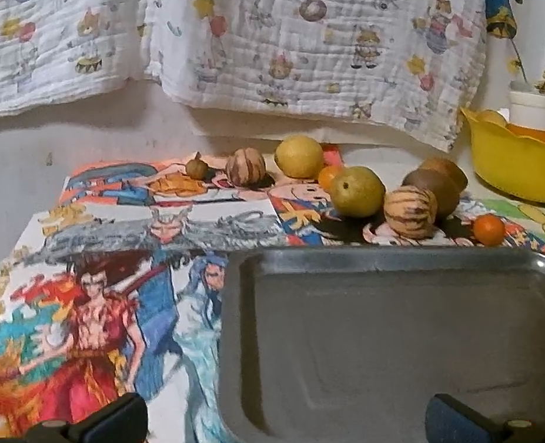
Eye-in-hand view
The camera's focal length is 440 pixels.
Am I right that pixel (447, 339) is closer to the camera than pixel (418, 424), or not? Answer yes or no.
no
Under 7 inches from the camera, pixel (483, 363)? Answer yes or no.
no
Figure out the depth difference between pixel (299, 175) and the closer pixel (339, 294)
9.6 inches
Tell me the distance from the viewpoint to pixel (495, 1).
22.3 inches
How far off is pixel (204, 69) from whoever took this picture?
19.1 inches
